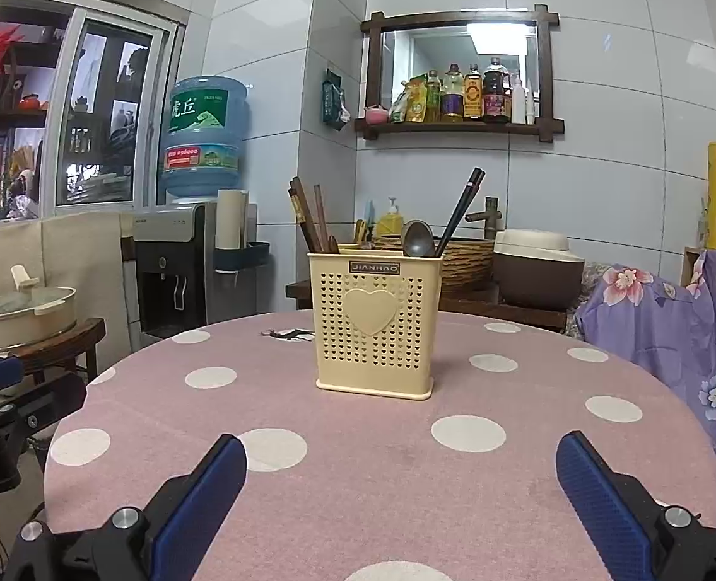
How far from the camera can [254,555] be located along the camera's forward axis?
7.47 inches

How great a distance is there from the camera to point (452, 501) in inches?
9.47

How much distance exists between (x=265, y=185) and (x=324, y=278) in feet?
2.983

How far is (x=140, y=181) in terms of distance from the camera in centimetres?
116.9

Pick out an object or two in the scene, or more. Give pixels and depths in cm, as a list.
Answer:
- table (400,486): 26.2 cm

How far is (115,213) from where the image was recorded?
1082 millimetres

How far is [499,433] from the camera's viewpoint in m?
0.328

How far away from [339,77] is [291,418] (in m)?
1.269

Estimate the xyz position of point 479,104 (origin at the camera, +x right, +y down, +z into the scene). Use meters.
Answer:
(0.400, -0.652, 1.187)

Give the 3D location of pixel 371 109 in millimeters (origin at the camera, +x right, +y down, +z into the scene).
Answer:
(37, -677, 1342)

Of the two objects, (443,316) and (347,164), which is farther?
(347,164)

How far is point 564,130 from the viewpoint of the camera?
3.717 ft

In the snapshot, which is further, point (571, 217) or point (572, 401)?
point (571, 217)

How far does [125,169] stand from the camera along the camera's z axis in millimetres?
1143

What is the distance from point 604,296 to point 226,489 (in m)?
0.944

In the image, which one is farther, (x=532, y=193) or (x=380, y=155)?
(x=380, y=155)

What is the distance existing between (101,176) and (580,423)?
1.445 m

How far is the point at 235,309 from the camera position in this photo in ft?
3.929
